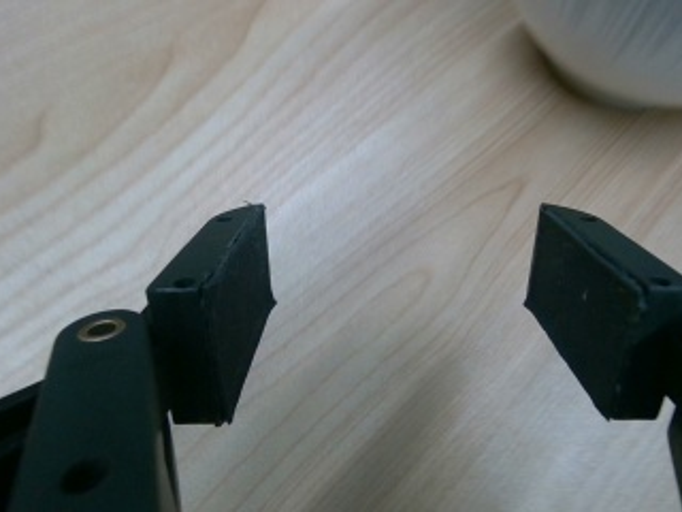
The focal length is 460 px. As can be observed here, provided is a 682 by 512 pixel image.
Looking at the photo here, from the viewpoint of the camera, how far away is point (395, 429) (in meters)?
0.123

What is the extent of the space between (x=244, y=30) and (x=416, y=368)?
5.75 inches

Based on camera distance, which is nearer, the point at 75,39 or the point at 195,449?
the point at 195,449

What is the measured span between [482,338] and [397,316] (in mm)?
26

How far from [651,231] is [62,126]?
0.204 m

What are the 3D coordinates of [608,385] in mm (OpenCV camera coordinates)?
(46, 22, 76)

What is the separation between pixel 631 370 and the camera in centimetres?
7.2

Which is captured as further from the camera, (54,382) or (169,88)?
(169,88)

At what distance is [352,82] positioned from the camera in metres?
0.176

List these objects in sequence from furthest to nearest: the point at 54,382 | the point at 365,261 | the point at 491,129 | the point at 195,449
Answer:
the point at 491,129 → the point at 365,261 → the point at 195,449 → the point at 54,382

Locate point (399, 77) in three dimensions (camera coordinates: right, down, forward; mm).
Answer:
(23, -69, 177)

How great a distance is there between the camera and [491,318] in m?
0.136

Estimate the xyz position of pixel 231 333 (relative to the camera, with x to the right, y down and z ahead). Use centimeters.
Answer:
(-1.9, 1.4, 8.4)

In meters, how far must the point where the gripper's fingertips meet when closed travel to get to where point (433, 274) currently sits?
0.040

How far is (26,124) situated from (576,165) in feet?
0.630

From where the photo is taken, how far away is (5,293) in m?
0.139

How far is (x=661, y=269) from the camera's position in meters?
0.072

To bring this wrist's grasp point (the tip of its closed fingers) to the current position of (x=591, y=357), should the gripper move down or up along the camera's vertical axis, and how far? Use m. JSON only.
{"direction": "down", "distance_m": 0.023}

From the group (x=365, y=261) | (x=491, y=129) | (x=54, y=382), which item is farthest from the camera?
(x=491, y=129)

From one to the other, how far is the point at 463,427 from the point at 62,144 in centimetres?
15.6

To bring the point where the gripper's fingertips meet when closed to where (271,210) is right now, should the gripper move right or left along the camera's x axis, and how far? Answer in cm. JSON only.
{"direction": "left", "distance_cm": 3.5}

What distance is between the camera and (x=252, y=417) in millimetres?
124

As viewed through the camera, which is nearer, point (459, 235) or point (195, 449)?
point (195, 449)

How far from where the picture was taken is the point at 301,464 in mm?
119

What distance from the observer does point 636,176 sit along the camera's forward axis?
0.159 m

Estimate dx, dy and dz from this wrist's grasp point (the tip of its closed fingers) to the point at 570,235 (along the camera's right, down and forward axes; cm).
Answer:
(3.2, 0.1, -2.0)

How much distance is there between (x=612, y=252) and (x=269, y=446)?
0.307 ft
